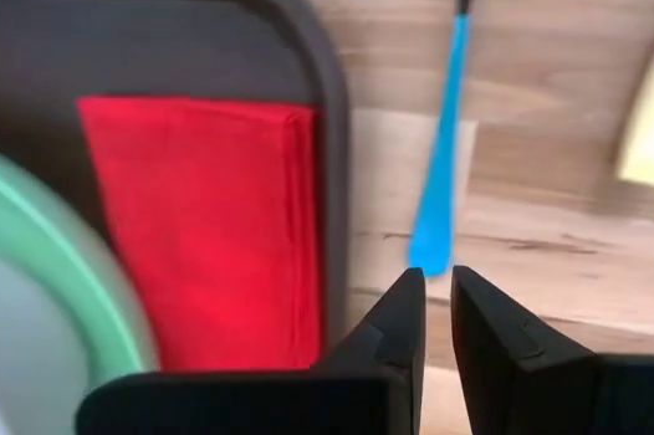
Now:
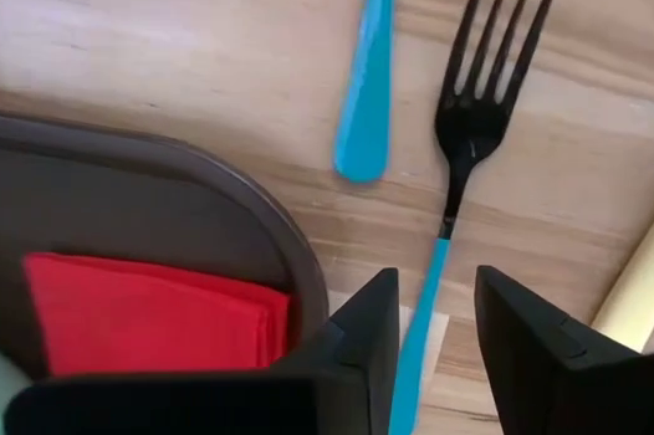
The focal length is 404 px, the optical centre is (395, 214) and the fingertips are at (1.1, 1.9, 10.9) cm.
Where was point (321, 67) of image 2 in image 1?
out of view
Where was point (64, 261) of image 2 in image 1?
[114, 105]
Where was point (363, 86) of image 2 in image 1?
out of view
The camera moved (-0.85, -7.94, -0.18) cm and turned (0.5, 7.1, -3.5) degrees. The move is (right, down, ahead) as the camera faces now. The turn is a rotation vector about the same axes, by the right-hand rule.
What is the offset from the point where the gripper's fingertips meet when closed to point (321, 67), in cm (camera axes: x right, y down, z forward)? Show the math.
Same point in image 1: out of view, so can't triangulate
Depth ≈ 14.5 cm
Right of the camera = (x - centre x) × depth / focal length = (321 - 395) × 14.5 / 404 = -2.7 cm
Down from the camera = (y - centre y) × depth / focal length = (67 - 214) × 14.5 / 404 = -5.3 cm
From the fingertips = (right, down, depth) - fingertips = (-2.7, -5.3, 14.5) - (1.1, 1.9, 10.9) = (-3.8, -7.2, 3.6) cm
Between the fingers? no
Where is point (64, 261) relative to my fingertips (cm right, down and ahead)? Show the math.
Same point in image 1: (114, 105)
Lens distortion: small
With the camera's turn undone = (114, 105) rotated by (-0.5, -7.1, 3.5) degrees = (41, 78)
Disparity in y = 78 - 261 = -183 px
Pixels from centre = 78 - 214 = -136 px
Depth = (focal length × move down - pixels from centre × move ahead) / disparity = (404 × (-7.94) - (-136) × (-0.18)) / (-183) = (-3207.76 - 24.48) / (-183) = -3232.24 / (-183) = 17.7 cm
Right of the camera ≈ -14.7 cm
Down from the camera ≈ 2.1 cm
From the fingertips = (right, down, depth) - fingertips = (-14.7, 2.1, 17.7) - (1.1, 1.9, 10.9) = (-15.8, 0.2, 6.8) cm
Between the fingers? no
